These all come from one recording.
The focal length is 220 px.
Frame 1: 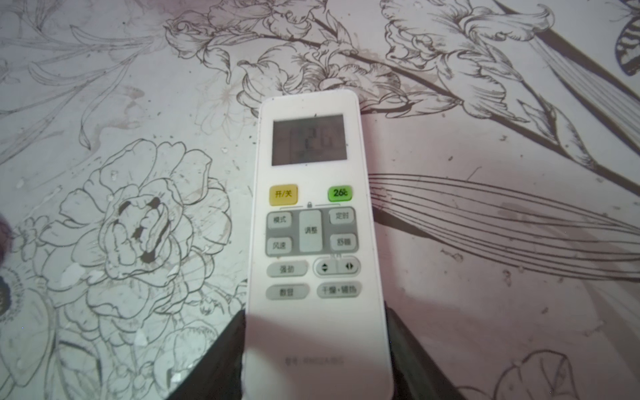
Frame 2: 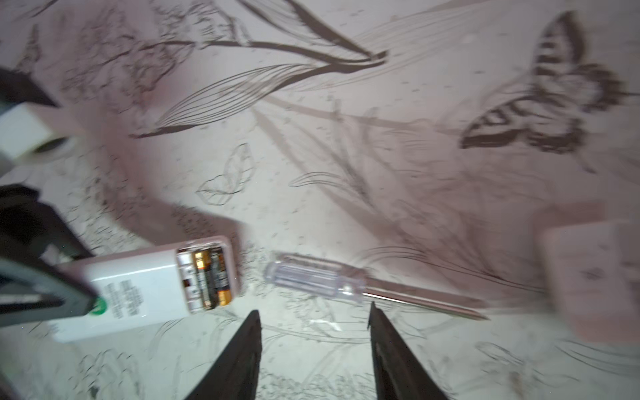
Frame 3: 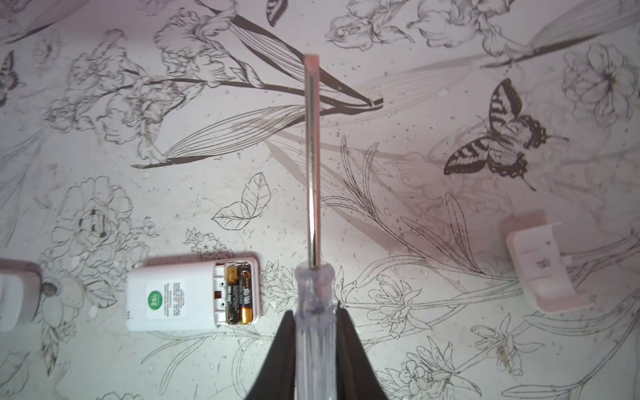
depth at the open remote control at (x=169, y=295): 0.203 m.
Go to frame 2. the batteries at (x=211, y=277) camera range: 0.177 m.
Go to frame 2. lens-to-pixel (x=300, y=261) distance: 0.176 m.
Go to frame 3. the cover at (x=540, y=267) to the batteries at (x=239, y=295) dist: 0.237 m.
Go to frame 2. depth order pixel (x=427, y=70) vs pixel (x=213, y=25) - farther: Pixel (x=213, y=25).
